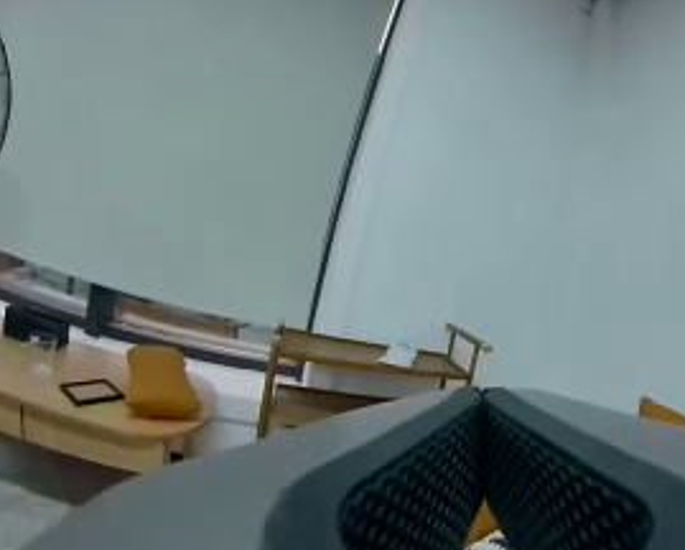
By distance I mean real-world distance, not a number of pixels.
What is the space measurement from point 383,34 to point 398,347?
1406 mm

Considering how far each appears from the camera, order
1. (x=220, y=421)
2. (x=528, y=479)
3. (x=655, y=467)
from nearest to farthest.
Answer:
1. (x=655, y=467)
2. (x=528, y=479)
3. (x=220, y=421)

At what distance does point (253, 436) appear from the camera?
156.0 cm

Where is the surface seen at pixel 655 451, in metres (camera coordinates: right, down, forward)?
(0.057, 0.039, 0.057)

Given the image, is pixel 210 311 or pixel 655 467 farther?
pixel 210 311

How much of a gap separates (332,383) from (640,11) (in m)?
2.32

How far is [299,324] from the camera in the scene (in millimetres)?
1723

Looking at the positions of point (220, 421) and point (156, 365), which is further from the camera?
point (220, 421)

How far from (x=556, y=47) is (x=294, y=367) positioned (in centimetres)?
205.9

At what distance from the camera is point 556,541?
7.3 cm

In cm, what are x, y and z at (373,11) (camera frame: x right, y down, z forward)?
(7.0, -123.6, 159.0)

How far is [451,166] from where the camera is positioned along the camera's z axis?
157.3 cm

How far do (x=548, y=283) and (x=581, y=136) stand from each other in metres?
0.82

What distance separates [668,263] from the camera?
3.571ft

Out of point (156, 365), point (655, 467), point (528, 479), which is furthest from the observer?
point (156, 365)

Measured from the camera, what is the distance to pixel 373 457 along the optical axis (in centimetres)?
7.9

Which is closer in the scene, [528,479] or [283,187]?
[528,479]

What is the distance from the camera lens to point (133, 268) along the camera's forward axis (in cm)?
160.6

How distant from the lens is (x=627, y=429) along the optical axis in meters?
0.07

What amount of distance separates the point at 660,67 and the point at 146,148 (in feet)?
7.39

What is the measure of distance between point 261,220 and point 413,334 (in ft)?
2.59

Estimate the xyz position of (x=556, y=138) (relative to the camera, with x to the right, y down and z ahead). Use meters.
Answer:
(1.038, -0.674, 1.621)

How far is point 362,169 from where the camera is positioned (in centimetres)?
152.7
